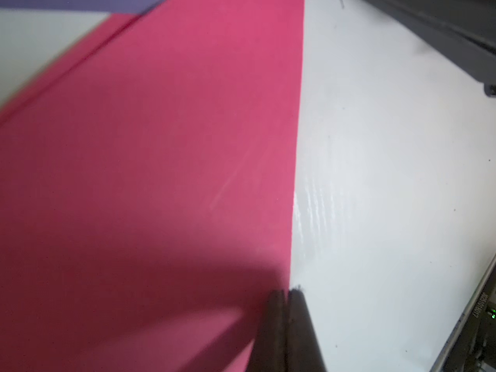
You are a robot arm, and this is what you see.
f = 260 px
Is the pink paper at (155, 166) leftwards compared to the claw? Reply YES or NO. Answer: YES
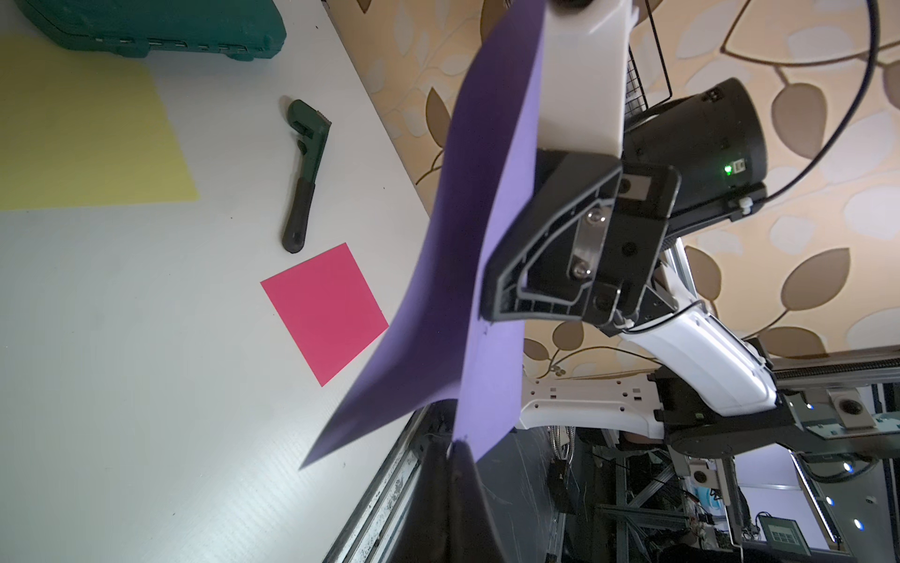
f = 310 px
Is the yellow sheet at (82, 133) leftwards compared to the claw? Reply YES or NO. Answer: YES
